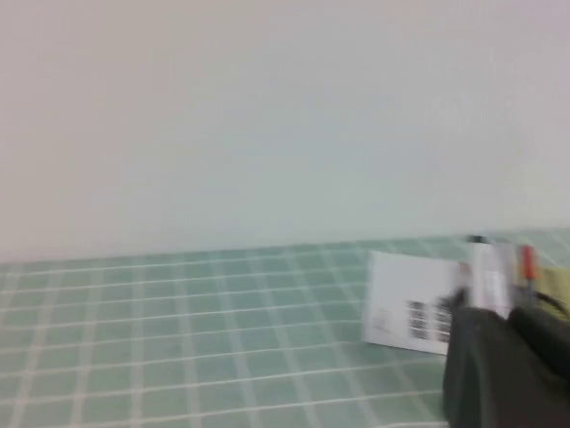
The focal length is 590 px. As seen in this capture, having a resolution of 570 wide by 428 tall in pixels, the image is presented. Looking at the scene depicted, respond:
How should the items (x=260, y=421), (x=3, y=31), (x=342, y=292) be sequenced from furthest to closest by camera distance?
(x=342, y=292) > (x=3, y=31) > (x=260, y=421)

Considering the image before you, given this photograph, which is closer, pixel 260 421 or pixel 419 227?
pixel 260 421

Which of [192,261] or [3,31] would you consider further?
[192,261]

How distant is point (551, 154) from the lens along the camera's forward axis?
775 millimetres

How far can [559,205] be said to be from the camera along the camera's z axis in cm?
80.6

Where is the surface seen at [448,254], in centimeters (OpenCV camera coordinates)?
(21.2, 5.3, 77.2)

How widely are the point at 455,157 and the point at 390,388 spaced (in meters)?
0.339

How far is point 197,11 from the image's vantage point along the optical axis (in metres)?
0.636

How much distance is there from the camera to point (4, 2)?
0.604 meters

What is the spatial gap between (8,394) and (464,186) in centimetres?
57.6

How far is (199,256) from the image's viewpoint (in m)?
0.770

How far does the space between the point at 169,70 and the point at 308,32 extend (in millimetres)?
160

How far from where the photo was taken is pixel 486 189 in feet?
2.566

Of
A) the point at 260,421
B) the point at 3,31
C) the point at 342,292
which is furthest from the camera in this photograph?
the point at 342,292

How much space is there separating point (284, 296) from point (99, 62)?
1.088 feet

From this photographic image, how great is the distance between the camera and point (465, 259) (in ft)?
2.494

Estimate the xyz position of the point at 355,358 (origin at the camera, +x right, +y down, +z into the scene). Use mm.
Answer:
(69, 143, 583)

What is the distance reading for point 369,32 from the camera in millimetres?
675

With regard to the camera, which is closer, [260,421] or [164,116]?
[260,421]

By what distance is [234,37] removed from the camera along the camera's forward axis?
25.73 inches

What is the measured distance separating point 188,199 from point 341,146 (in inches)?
7.86

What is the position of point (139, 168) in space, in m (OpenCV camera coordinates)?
(-0.173, -0.055, 0.702)

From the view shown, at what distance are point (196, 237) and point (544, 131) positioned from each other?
46.0cm
